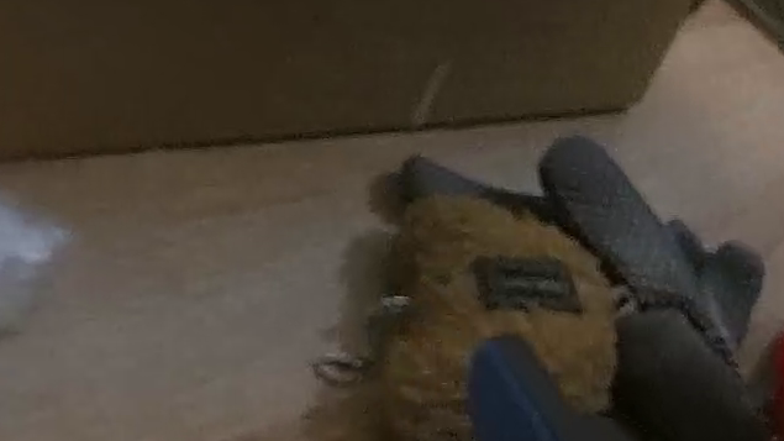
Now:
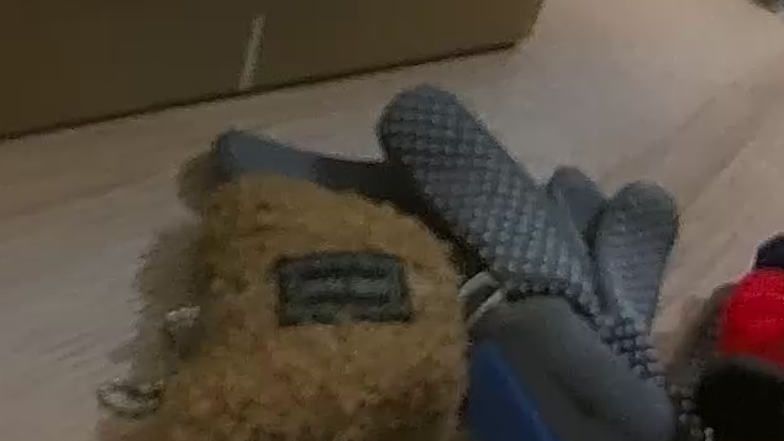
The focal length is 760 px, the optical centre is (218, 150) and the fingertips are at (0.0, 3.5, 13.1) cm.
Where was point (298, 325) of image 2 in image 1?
[499, 309]
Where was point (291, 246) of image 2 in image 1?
[487, 250]
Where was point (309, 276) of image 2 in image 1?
[503, 274]
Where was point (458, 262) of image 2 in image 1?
[606, 274]
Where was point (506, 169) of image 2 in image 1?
[639, 208]
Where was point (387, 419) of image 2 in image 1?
[568, 387]
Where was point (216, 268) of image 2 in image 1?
[421, 265]
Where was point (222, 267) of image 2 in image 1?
[427, 265]
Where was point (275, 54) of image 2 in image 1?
[445, 98]
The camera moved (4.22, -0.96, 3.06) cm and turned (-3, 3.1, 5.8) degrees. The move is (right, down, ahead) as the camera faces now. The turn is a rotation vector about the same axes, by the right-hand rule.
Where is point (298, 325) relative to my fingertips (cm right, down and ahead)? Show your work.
Match in image 1: (499, 309)
Lens distortion: too large to triangulate
Estimated depth ≈ 13.2 cm
Right of the camera = (x − centre x) × depth ÷ focal length = (298 − 218) × 13.2 ÷ 760 = 1.4 cm
Down from the camera = (y − centre y) × depth ÷ focal length = (325 − 150) × 13.2 ÷ 760 = 3.0 cm
Offset = (right, down, depth) − fingertips = (1.4, 3.0, 13.2) − (0.0, 3.5, 13.1) = (1.4, -0.5, 0.1) cm
Between the fingers? yes
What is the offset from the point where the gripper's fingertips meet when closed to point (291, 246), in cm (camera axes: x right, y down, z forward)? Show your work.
Match in image 1: (487, 250)
Lens distortion: too large to triangulate
Estimated depth ≈ 14.7 cm
Right of the camera = (x − centre x) × depth ÷ focal length = (291 − 218) × 14.7 ÷ 760 = 1.4 cm
Down from the camera = (y − centre y) × depth ÷ focal length = (246 − 150) × 14.7 ÷ 760 = 1.9 cm
Offset = (right, down, depth) − fingertips = (1.4, 1.9, 14.7) − (0.0, 3.5, 13.1) = (1.4, -1.6, 1.6) cm
Between the fingers? no
